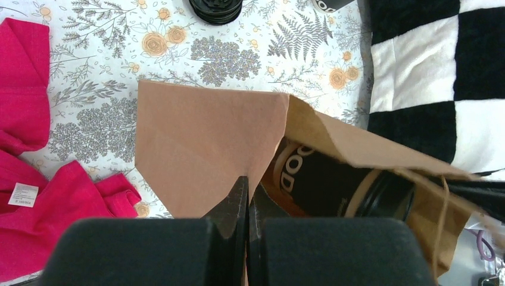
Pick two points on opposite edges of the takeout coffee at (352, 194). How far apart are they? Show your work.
Real size ≈ 12.8 cm
Edges: (273, 170), (409, 212)
Size in the image = √((409 - 273)² + (212 - 170)²) = 142 px
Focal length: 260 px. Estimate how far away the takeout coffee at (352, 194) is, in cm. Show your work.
Depth = focal length · real size / size in the image = 260 · 12.8 / 142 = 23.4 cm
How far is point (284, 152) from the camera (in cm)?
27.2
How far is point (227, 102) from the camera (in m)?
0.15
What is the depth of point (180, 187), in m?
0.21
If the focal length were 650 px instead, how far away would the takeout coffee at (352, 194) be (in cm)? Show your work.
Depth = focal length · real size / size in the image = 650 · 12.8 / 142 = 58.6 cm
